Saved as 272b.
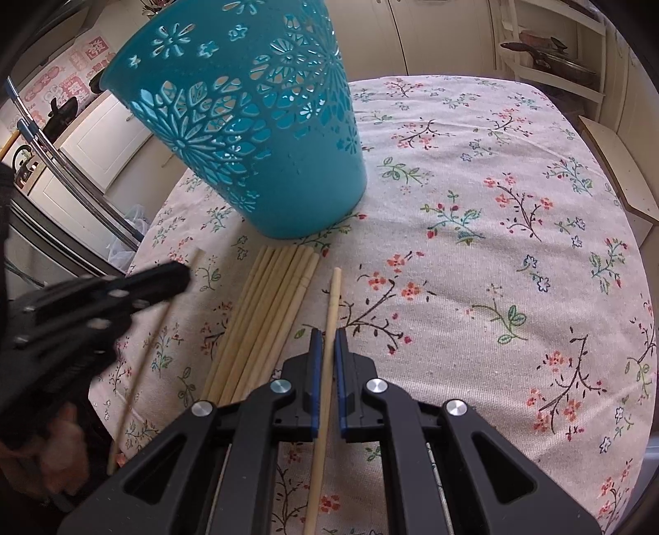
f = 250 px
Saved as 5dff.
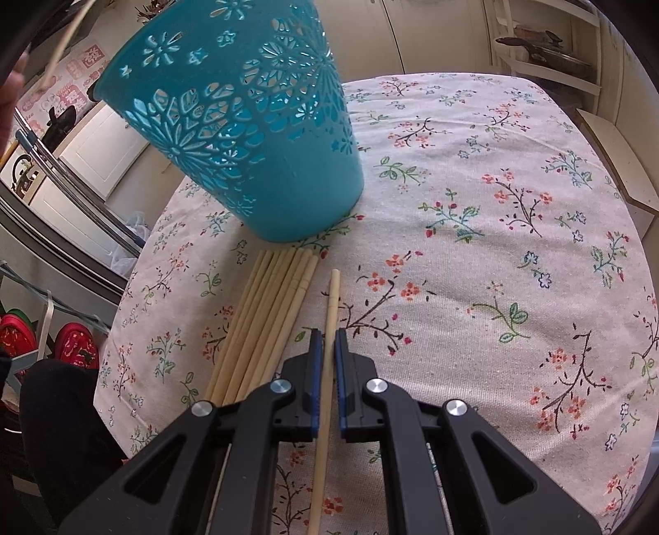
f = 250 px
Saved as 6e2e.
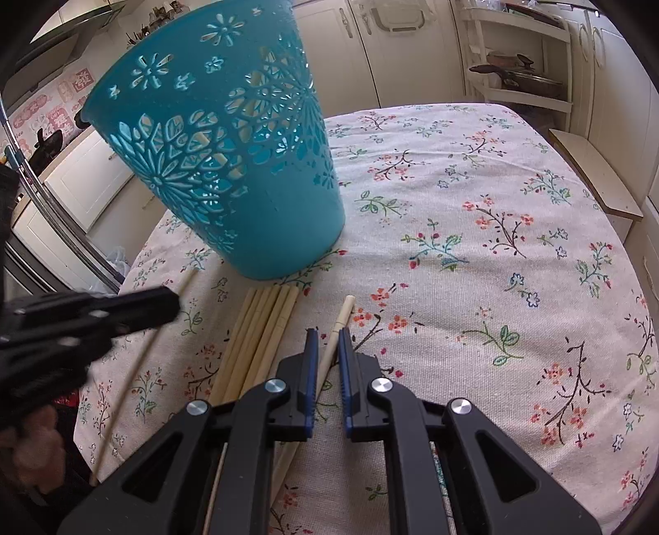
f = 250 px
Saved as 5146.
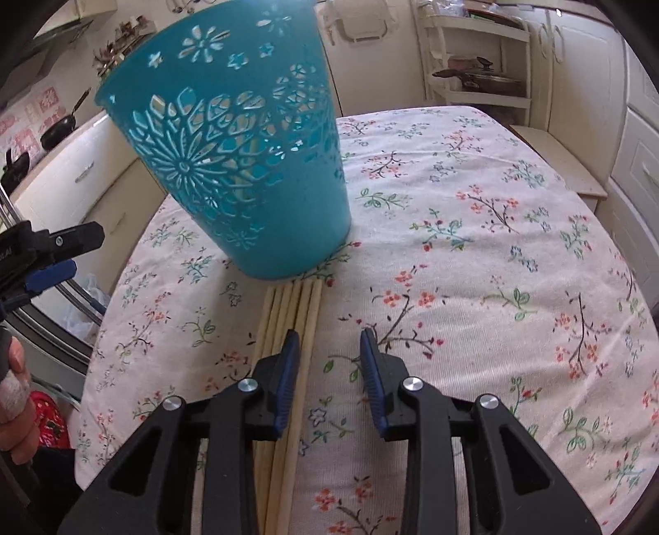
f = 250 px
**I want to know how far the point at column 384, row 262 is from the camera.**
Around 15.6 cm

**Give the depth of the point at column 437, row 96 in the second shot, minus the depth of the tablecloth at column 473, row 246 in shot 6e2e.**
6.9 cm

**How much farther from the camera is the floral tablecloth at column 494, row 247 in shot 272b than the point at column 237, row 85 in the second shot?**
4.8 cm

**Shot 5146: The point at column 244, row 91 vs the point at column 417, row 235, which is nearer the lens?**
The point at column 244, row 91

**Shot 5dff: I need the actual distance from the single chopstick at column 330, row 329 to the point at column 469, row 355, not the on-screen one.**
Around 7.2 cm

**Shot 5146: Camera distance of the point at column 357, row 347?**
Around 12.7 cm

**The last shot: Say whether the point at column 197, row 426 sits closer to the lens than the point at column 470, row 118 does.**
Yes

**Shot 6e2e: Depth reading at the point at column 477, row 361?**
Around 9.8 cm

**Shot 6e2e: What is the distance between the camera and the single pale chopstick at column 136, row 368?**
Around 15.6 cm

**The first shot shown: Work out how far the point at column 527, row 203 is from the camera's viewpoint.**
Around 12.4 cm

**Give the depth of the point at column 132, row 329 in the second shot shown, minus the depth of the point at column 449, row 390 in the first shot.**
10.0 cm

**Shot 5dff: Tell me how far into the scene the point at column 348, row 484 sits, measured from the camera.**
Around 8.8 cm

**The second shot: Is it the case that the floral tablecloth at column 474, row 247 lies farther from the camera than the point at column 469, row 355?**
Yes

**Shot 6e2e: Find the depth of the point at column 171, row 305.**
Around 12.0 cm

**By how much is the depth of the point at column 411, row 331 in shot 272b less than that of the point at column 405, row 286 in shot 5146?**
2.4 cm

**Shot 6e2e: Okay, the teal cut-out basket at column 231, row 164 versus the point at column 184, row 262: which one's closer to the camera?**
The teal cut-out basket at column 231, row 164

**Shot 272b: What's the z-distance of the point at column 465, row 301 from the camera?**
Around 11.5 cm

